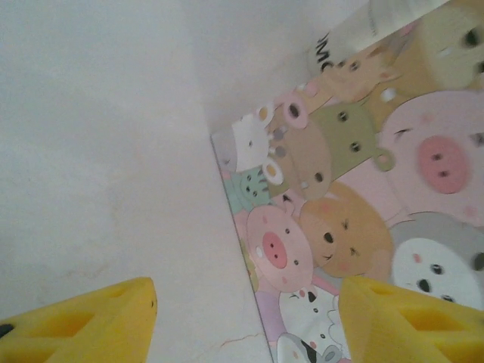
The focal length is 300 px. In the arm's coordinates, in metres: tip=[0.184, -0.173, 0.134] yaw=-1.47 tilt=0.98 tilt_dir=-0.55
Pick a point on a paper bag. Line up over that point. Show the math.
Paper bag: pixel (363, 190)
Spot straight below the gripper: (116, 279)
Offset right in the picture ≈ 0.089 m
Offset up in the picture ≈ 0.047 m
Picture right, in the arm's axes = (cos(yaw), sin(yaw)) = (cos(-1.47), sin(-1.47)) = (0.101, -0.995)
Picture up, in the arm's axes = (-sin(yaw), cos(yaw)) = (0.995, 0.101)
Move = offset right · picture right + offset up · picture up = 0.089 · (0.101, -0.995) + 0.047 · (0.995, 0.101) = (0.056, -0.084) m
New position = tip + move = (0.184, -0.173) + (0.056, -0.084) = (0.240, -0.257) m
Length of the move = √(0.056² + (-0.084)²) = 0.101 m
Already lined up (within 0.02 m)? 0.101 ≥ 0.02, so no
